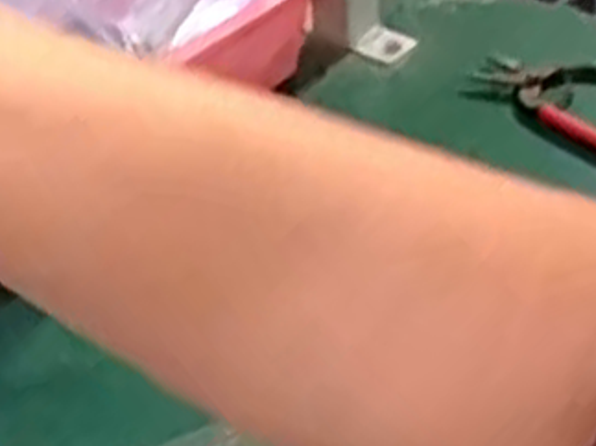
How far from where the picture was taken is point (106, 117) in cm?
27.2

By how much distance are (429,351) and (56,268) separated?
8.0 cm

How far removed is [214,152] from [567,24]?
562mm

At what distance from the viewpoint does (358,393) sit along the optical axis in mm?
292

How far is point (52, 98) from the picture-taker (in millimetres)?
268

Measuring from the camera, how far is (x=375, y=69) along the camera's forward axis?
0.798m

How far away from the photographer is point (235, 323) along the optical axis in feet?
0.933

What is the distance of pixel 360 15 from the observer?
803 millimetres

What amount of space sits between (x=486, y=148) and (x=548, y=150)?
40 mm

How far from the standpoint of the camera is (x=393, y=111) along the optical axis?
0.788m

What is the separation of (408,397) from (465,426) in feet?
0.049

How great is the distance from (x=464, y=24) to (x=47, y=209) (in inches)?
22.47

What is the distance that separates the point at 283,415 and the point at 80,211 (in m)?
0.068

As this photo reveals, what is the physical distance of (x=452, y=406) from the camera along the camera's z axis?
0.953ft

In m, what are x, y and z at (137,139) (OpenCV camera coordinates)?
(-0.032, -0.017, 0.274)

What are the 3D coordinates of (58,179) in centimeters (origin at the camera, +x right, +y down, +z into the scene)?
(-4.7, -0.8, 26.8)

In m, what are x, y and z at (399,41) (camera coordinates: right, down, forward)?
(0.060, -0.108, 0.805)

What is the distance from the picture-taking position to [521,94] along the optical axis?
75.9cm
